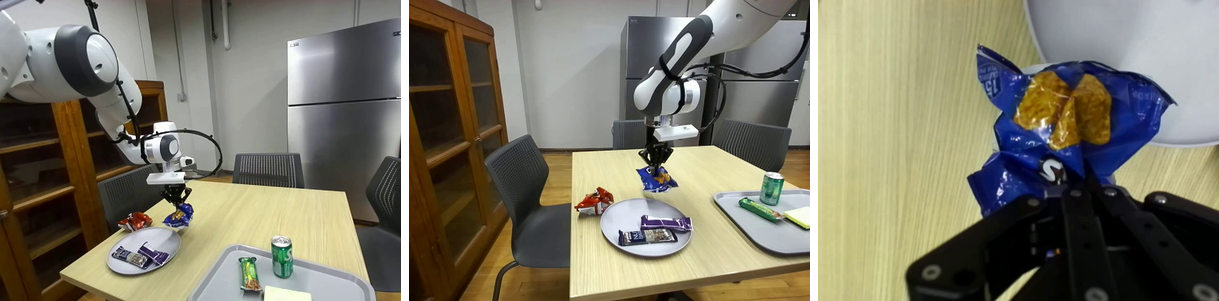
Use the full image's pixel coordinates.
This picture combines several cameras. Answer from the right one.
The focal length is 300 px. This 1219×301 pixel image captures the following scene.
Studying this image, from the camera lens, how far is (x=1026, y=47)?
24.1 cm

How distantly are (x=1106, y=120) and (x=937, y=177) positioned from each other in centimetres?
18.4

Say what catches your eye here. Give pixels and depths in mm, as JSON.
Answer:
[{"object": "plate", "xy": [1189, 75], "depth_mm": 244}, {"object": "bag", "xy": [1021, 138], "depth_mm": 152}]

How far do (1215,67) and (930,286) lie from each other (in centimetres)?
26.2

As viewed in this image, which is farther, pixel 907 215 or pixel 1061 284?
pixel 907 215

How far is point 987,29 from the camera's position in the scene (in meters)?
0.236

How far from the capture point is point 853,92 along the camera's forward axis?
256 millimetres

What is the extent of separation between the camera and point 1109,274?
75 mm

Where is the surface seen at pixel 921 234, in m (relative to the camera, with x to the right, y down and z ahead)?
(-0.097, 0.085, 0.308)

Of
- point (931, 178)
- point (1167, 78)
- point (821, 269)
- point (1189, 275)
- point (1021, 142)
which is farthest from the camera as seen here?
point (821, 269)

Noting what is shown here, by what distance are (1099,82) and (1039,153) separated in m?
0.046

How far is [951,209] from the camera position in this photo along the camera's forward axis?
11.69 inches

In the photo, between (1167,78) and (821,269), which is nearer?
(1167,78)

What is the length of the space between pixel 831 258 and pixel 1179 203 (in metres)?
0.342

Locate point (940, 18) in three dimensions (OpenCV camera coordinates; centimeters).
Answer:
(-6.0, -10.1, 23.3)

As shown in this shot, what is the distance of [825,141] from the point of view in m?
0.273

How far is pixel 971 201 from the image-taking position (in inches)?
11.56

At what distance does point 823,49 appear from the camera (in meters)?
0.244
